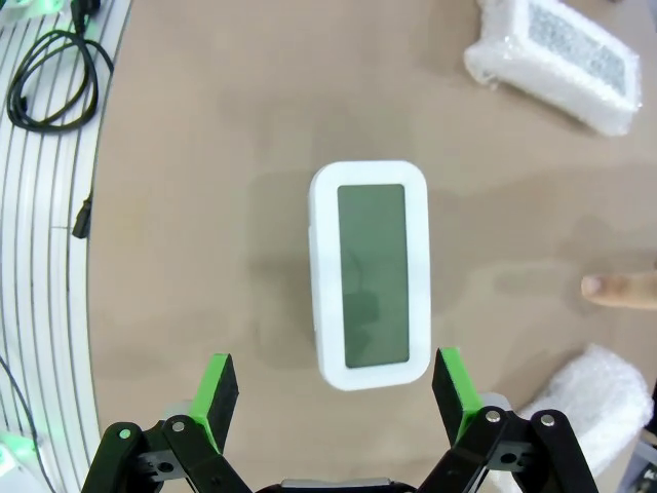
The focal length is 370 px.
Query: I'd like the distance from the camera to point x=34, y=287. Tell me briefly.
Result: Depth: 35.8 cm.
Query: how far away is point x=461, y=227 from the camera in this shot
Answer in a sentence.
Result: It's roughly 26.8 cm from the lens.
Query: Range to point x=264, y=237? Tell me briefly.
Result: About 25.3 cm.
Query: Tell me the distance from the viewpoint to point x=401, y=458. Tell me briefly.
Result: 27.4 cm, roughly.
Query: Could you figure out which of point x=60, y=176 and point x=329, y=253 is farther away? Answer in a sentence.
Result: It would be point x=60, y=176.
Query: distance camera point x=403, y=262
Answer in a sentence.
Result: It's 21.9 cm away.
Query: What distance separates point x=34, y=287 from point x=461, y=227? Tell me briefly.
Result: Roughly 47.5 cm.
Query: Report the point-to-point distance between point x=403, y=262 and point x=60, y=176. Answer in a sentence.
Result: I'd say 39.8 cm.
